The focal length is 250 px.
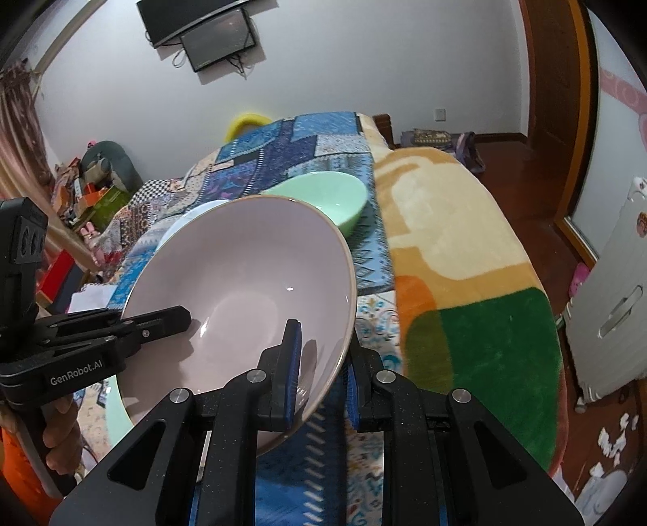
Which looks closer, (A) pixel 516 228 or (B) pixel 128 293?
(B) pixel 128 293

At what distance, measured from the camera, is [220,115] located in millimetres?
1273

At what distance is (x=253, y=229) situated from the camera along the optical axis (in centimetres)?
16.4

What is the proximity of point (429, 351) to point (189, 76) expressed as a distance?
5.697ft

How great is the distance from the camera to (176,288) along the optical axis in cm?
16.7

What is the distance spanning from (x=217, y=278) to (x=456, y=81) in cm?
189.2

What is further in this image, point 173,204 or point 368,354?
point 173,204

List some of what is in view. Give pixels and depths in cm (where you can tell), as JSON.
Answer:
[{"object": "green bowl", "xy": [328, 194], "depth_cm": 34.1}, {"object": "white bowl", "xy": [191, 216]}]

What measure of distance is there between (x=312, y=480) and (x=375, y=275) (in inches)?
7.69

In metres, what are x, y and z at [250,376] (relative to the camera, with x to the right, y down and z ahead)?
(-0.022, 0.036, 0.077)

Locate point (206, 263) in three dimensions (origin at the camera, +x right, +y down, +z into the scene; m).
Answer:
(-0.082, -0.004, 0.174)

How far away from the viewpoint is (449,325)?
186 mm

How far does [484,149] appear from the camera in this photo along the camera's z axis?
4.616 feet

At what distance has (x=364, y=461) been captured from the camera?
0.472 feet

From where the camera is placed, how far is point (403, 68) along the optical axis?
3.630 feet

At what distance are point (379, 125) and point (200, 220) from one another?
0.924 meters

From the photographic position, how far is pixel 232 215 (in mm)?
164

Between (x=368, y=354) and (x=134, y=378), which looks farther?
(x=134, y=378)
